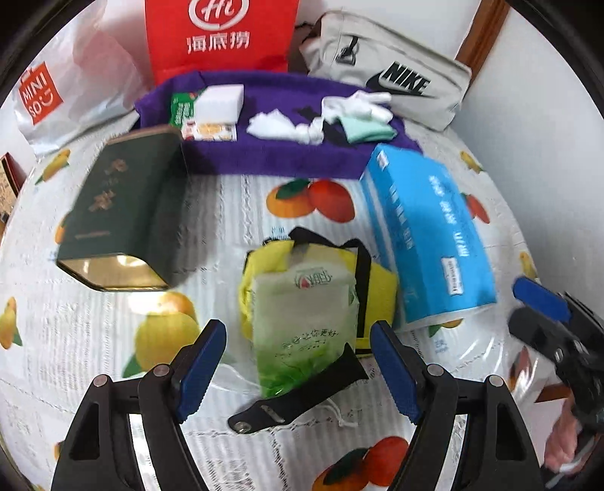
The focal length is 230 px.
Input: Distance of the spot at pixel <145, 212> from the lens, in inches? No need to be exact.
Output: It's roughly 4 in from the lens.
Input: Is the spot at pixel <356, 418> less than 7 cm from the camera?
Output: no
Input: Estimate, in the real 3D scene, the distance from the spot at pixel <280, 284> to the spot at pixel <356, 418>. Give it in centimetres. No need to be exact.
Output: 12 cm or so.
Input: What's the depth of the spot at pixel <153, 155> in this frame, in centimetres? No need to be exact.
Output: The depth is 13 cm.
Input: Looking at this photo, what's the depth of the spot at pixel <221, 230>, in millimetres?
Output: It's roughly 182 mm from the lens.
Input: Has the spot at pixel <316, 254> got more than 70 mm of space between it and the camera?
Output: yes
